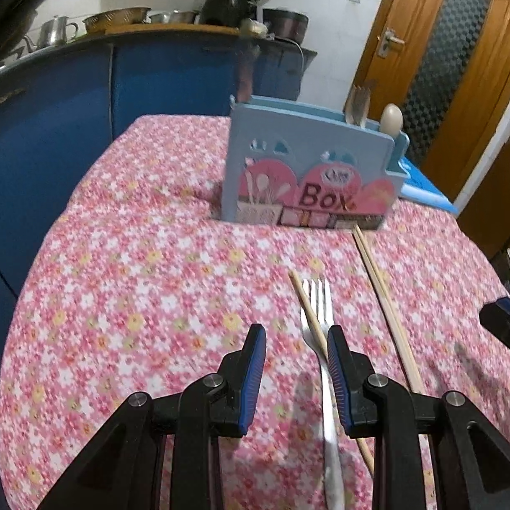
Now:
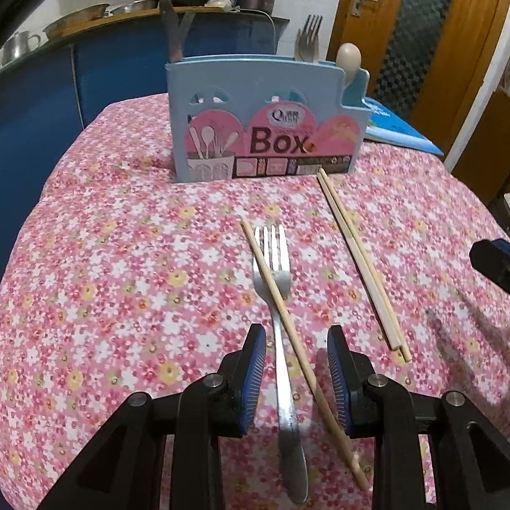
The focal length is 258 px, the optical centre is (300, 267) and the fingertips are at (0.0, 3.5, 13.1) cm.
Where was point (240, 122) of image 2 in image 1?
[295, 175]
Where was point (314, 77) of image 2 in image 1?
[367, 143]
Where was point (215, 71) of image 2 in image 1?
[280, 122]
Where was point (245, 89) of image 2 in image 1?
[304, 144]
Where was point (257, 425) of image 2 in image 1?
[306, 456]
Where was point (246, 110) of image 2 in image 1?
[302, 165]
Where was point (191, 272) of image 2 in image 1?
[245, 317]
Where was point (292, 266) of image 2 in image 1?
[335, 320]
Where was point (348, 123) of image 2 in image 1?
[386, 187]
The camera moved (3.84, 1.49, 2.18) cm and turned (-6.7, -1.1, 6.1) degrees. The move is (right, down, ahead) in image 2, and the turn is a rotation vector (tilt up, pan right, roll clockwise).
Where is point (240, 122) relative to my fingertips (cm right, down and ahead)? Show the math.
Same point in image 1: (295, 175)
Lens distortion: too large to triangulate
Depth ≈ 18.2 cm
Right of the camera ≈ -4.9 cm
Down from the camera ≈ -11.8 cm
Offset = (right, down, depth) - fingertips = (-4.9, -11.8, 18.2) - (0.0, 3.5, 13.1) = (-4.9, -15.3, 5.1) cm
Between the fingers? no
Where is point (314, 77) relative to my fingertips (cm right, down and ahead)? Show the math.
Same point in image 1: (367, 143)
Lens distortion: too large to triangulate
Depth ≈ 16.5 cm
Right of the camera ≈ 1.1 cm
Down from the camera ≈ -15.2 cm
Offset = (right, down, depth) - fingertips = (1.1, -15.2, 16.5) - (0.0, 3.5, 13.1) = (1.1, -18.7, 3.4) cm
Between the fingers? no
